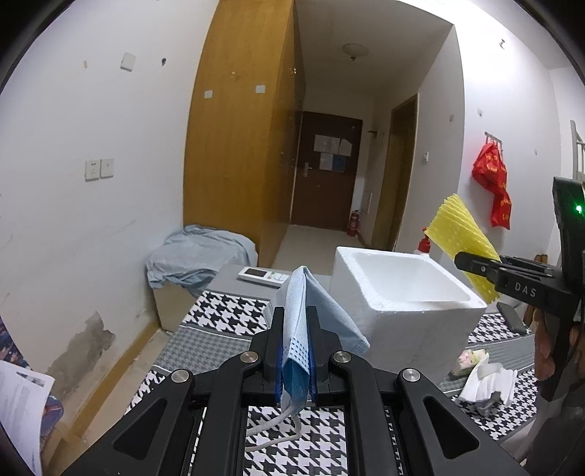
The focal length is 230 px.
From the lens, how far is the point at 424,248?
0.43m

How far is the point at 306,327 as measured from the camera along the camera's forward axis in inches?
4.09

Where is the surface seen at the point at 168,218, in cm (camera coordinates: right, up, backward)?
(-81.5, 23.7, -128.3)

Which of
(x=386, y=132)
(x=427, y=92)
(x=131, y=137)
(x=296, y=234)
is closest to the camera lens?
(x=131, y=137)

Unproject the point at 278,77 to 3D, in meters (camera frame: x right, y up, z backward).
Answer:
(-0.099, 1.153, -1.132)

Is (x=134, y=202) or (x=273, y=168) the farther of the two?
(x=273, y=168)

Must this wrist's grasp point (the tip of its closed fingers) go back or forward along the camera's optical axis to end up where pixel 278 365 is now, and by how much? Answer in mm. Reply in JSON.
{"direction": "back", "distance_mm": 53}

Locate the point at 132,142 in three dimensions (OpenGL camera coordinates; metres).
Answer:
(-0.791, 0.552, -0.793)

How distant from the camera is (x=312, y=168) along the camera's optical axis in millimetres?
3683

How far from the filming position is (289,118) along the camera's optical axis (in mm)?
1973

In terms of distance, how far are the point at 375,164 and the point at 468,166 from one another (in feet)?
6.92

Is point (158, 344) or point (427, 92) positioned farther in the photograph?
point (427, 92)

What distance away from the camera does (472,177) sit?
3.638 ft

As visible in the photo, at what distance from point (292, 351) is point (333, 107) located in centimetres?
413.5

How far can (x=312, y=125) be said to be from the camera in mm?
3404

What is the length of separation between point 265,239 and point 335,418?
1582 millimetres

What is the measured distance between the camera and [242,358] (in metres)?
0.08

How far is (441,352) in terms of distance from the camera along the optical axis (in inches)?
8.72

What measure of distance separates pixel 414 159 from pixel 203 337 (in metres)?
2.25

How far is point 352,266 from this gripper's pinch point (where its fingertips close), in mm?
168

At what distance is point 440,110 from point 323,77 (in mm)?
2296

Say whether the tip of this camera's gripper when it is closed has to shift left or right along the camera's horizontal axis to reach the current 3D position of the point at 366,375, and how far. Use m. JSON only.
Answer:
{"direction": "right", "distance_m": 0.025}

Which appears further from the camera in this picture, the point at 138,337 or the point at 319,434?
the point at 138,337

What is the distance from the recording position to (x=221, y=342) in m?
0.34

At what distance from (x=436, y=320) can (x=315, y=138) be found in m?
3.89

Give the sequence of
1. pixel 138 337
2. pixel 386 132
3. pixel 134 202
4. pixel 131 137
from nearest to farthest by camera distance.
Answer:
pixel 131 137, pixel 134 202, pixel 138 337, pixel 386 132

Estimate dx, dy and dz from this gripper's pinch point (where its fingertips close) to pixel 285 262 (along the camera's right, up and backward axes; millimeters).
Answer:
(-91, -47, -2391)
